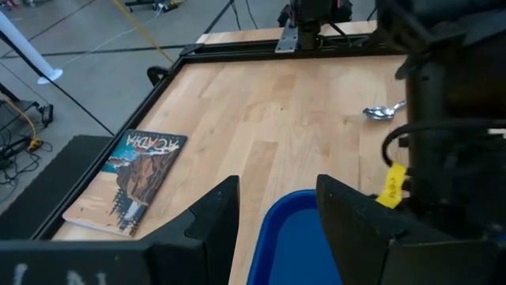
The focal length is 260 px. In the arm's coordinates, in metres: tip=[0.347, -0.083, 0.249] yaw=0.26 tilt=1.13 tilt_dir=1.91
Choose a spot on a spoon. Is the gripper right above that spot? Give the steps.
Spoon: at (382, 113)
Spot straight below the gripper: below the image
Gap right in the image ≈ 0.182 m
Gap up in the image ≈ 0.298 m
Image right, in the arm's axes = (cos(yaw), sin(yaw)) = (cos(0.26), sin(0.26)) = (0.966, 0.257)
Image up, in the arm's axes = (-sin(yaw), cos(yaw)) = (-0.257, 0.966)
Move = gap right × image right + gap up × image up = 0.182 × (0.966, 0.257) + 0.298 × (-0.257, 0.966) = (0.099, 0.335) m
New position = tip + move = (0.347, -0.083) + (0.099, 0.335) = (0.446, 0.252) m
Distance to move = √(0.099² + 0.335²) = 0.349 m
Lined up (within 0.02 m)? 0.349 ≥ 0.02, so no
